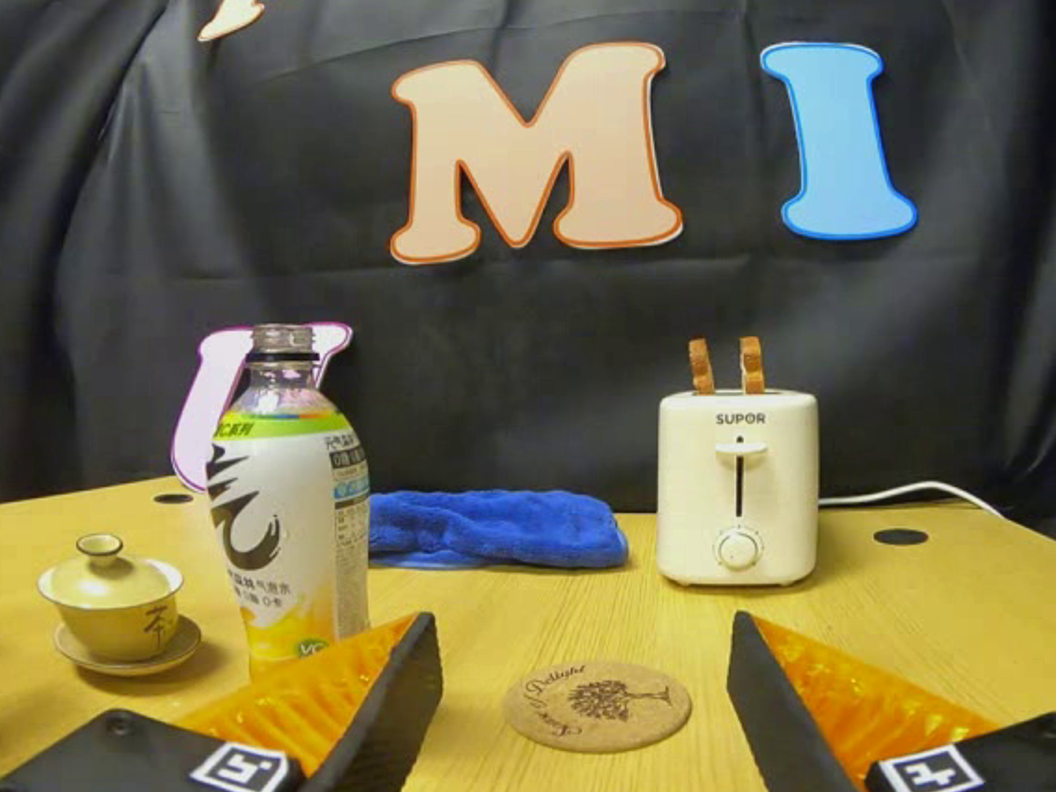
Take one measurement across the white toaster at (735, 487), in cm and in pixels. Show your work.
True span ~ 12.0 cm
Opposite edges: (659, 487), (817, 487)
Span in pixels = 817 - 659 = 158 px
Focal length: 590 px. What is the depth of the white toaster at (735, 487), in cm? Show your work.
Distance from the camera = focal length * true span / span in pixels = 590 * 12.0 / 158 = 44.8 cm
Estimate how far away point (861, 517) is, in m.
0.609
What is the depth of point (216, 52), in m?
0.881
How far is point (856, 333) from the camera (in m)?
0.636
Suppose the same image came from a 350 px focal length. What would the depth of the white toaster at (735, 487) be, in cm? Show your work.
Distance from the camera = focal length * true span / span in pixels = 350 * 12.0 / 158 = 26.6 cm
